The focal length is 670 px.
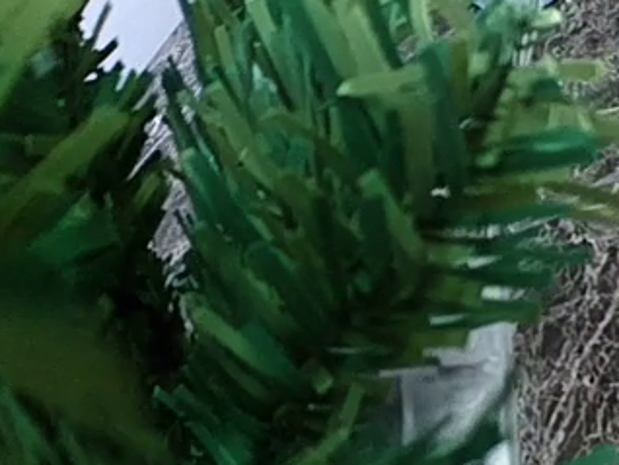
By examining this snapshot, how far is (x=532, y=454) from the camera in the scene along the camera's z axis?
0.600 feet

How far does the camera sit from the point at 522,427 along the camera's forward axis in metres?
0.19

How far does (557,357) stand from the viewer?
19.7cm

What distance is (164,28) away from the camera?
638 millimetres

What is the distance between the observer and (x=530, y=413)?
0.19 m
